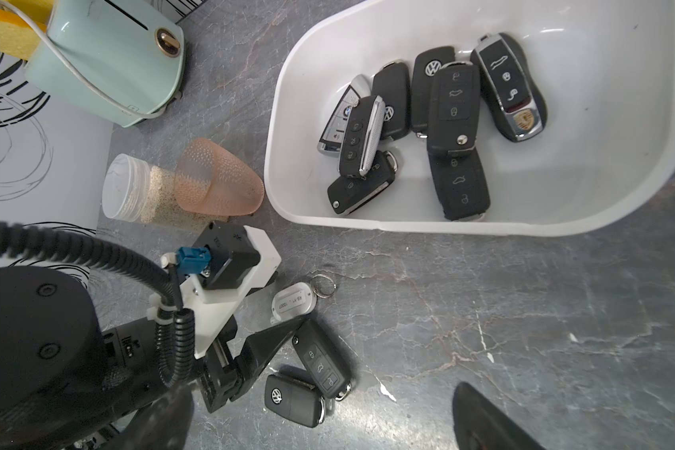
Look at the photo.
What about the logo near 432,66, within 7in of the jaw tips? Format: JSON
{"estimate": false}
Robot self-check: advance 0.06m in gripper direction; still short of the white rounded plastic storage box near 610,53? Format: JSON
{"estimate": true}
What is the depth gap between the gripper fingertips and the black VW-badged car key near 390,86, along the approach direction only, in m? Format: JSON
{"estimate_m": 0.204}
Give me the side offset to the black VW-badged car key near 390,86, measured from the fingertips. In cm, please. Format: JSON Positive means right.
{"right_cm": 5.7}
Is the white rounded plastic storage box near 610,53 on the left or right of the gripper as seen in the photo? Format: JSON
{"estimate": "right"}
